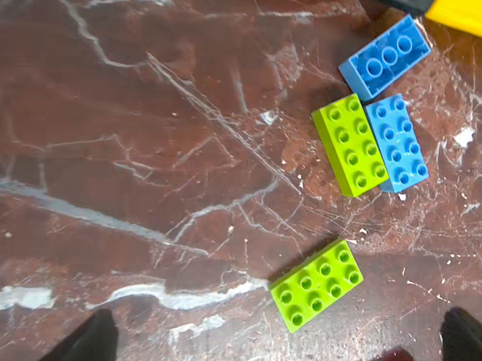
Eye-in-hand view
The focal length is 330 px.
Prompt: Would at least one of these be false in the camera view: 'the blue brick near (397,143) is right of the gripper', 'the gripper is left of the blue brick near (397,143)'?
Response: no

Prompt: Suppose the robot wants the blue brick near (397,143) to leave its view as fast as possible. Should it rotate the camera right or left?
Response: left

